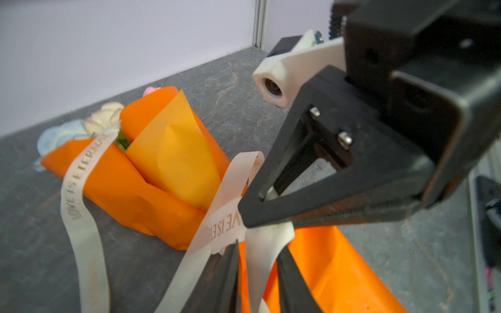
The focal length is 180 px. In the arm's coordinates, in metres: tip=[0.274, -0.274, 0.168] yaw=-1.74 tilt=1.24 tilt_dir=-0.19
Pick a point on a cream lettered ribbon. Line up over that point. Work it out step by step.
Cream lettered ribbon: pixel (79, 222)
Where the gripper would land: (252, 256)
Offset right in the picture ≈ -0.223 m
Offset up in the picture ≈ 0.077 m
Picture right, in the arm's axes = (cos(yaw), sin(yaw)) = (cos(-1.74), sin(-1.74)) = (-0.168, -0.986)
Picture up, in the arm's axes = (-sin(yaw), cos(yaw)) = (0.986, -0.168)
Move = offset right * picture right + offset up * picture up = -0.223 * (-0.168, -0.986) + 0.077 * (0.986, -0.168) = (0.113, 0.207) m
Goal = tip + move = (0.274, -0.274) + (0.113, 0.207) = (0.387, -0.067) m
Distance to move = sqrt(0.113^2 + 0.207^2) = 0.236 m
Already lined up (within 0.02 m)? 0.236 >= 0.02, so no
